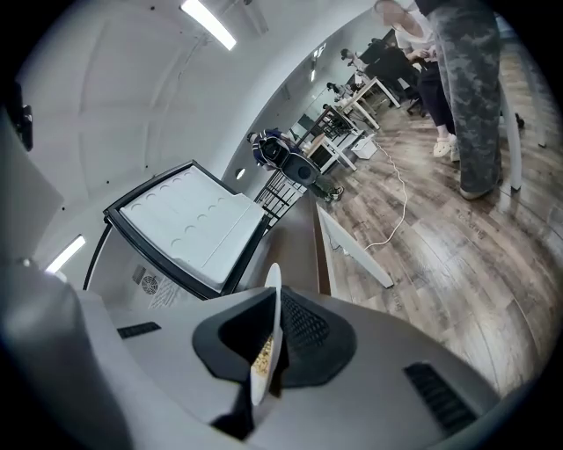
How far off is the spot at <293, 238> from whoever took this picture?
~0.33 metres
Depth estimate for the spot at <355, 189>, please.
~1.57 metres
How far away from the viewer does the spot at <244, 103> sit?
~2.32 metres
Depth reading at the spot at <372, 194>?
~1.24 metres
Next, the distance between the spot at <293, 238> and the spot at <365, 125>.
~3.72 metres
